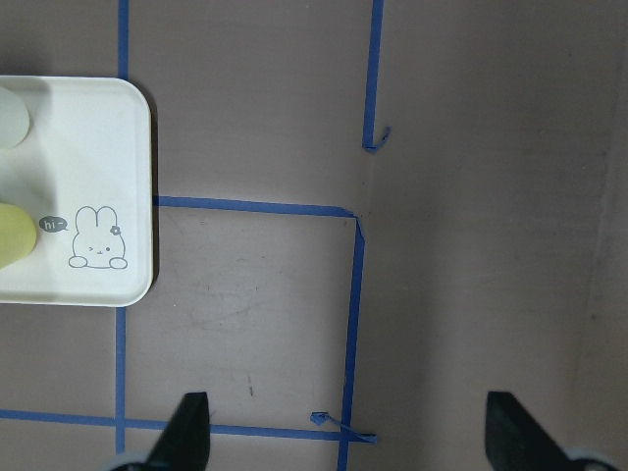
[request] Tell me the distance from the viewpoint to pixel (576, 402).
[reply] About 48.2 cm
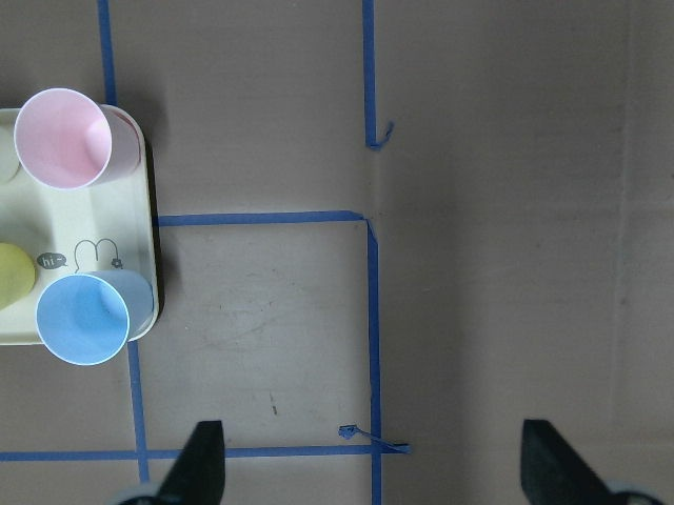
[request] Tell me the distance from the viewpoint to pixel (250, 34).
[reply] About 44.6 cm
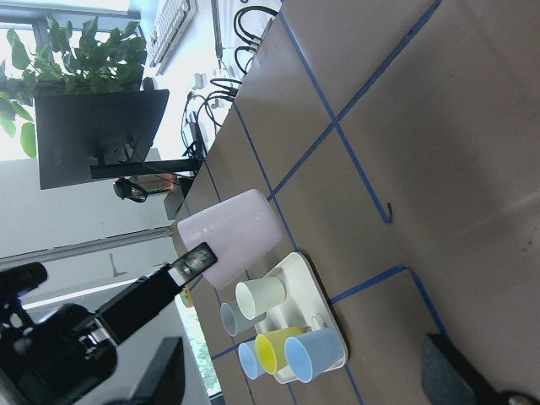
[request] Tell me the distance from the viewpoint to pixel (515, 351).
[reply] About 43.4 cm
